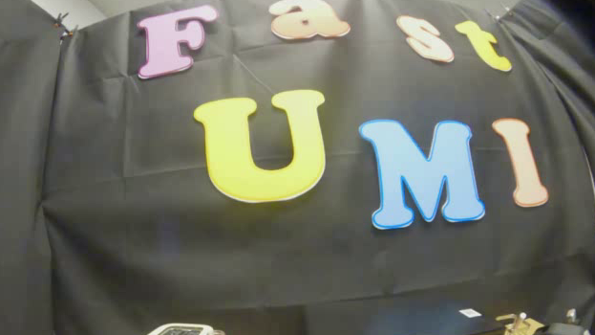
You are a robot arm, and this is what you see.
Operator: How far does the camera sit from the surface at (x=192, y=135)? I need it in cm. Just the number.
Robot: 80.2
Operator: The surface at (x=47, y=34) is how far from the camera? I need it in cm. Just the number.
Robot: 89.4
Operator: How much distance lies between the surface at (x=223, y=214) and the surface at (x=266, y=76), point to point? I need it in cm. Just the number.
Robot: 49.0
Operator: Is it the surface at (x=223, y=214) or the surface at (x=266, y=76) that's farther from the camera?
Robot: surface at (x=266, y=76)
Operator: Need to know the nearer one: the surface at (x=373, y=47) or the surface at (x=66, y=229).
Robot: surface at (x=66, y=229)
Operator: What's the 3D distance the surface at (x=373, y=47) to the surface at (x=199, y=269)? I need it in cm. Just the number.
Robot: 95.0
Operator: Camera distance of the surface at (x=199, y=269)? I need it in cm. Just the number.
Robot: 68.9
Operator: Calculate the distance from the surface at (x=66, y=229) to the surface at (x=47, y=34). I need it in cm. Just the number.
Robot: 101.0
